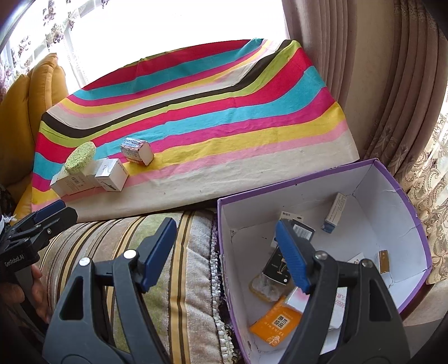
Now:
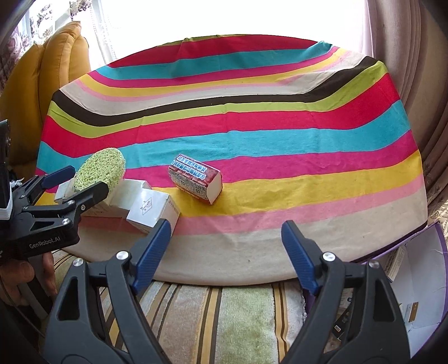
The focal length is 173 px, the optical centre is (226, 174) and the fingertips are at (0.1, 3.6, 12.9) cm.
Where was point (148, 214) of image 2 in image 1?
[105, 171]
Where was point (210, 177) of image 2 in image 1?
[141, 145]
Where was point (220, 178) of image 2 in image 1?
[148, 146]
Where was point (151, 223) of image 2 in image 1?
[106, 174]
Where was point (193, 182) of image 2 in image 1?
[132, 150]
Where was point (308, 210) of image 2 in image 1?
[210, 159]
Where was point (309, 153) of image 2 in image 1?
[221, 125]
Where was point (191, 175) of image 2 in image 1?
[130, 147]
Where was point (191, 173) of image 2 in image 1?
[131, 145]
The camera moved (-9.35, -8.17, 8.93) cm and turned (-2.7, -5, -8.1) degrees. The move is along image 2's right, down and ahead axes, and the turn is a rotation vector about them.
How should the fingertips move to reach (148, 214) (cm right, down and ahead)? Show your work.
In image 1: (105, 171)
Lens distortion: too large to triangulate
Depth by eye: about 15.2 cm
Right of the camera: about -7.6 cm
Down from the camera: about 3.9 cm
Offset = (right, down, depth) - fingertips = (-7.6, 3.9, 15.2) - (0.1, 3.6, 12.9) = (-7.7, 0.3, 2.3) cm
Between the fingers? no
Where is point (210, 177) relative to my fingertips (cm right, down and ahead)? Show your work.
In image 1: (141, 145)
Lens distortion: too large to triangulate
Depth by eye: about 17.6 cm
Right of the camera = (x - centre x) * depth / focal length = (210 - 226) * 17.6 / 173 = -1.6 cm
Down from the camera = (y - centre y) * depth / focal length = (177 - 174) * 17.6 / 173 = 0.3 cm
Offset = (right, down, depth) - fingertips = (-1.6, 0.3, 17.6) - (0.1, 3.6, 12.9) = (-1.7, -3.3, 4.7) cm
Between the fingers? no
